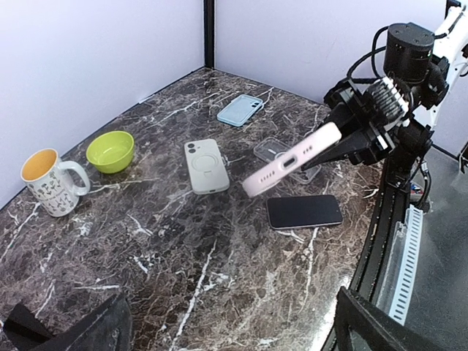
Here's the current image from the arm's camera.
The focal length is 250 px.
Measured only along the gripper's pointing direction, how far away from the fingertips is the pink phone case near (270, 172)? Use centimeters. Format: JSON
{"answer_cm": 15.6}
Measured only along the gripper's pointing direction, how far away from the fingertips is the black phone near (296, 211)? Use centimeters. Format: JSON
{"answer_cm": 33.3}
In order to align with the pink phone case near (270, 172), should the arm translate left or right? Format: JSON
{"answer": "right"}
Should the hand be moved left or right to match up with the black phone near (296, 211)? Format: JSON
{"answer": "right"}
